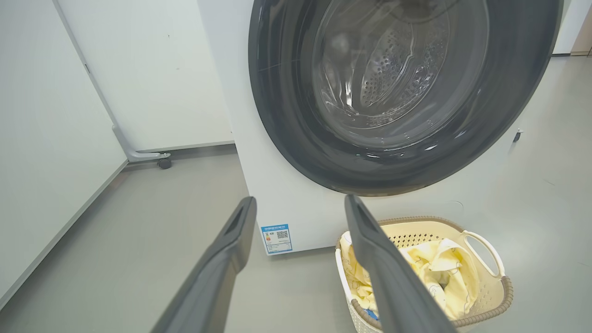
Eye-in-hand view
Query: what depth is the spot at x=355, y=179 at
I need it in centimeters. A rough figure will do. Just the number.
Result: 45
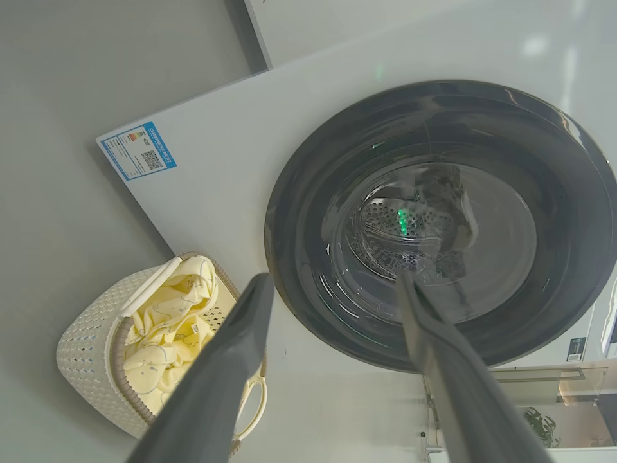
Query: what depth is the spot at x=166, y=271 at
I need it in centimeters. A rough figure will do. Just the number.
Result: 40
